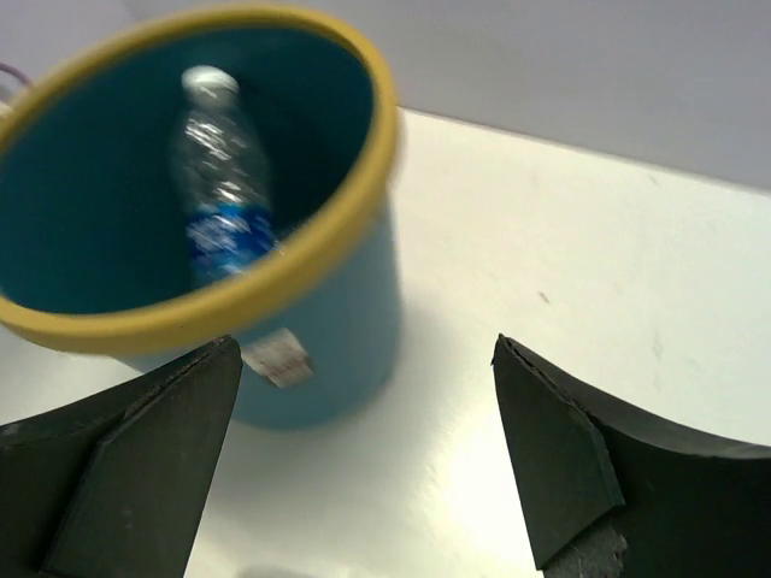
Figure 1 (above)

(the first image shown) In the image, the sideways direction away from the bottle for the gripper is right.
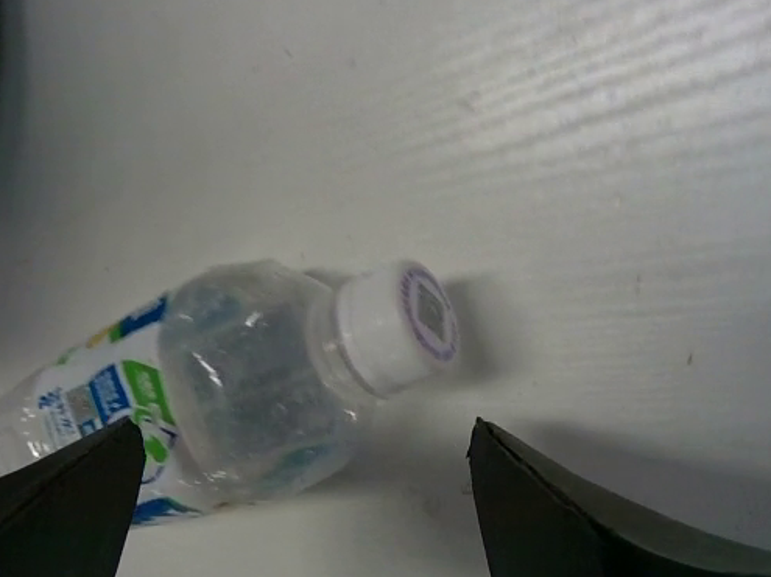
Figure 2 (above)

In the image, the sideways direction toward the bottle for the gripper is left.
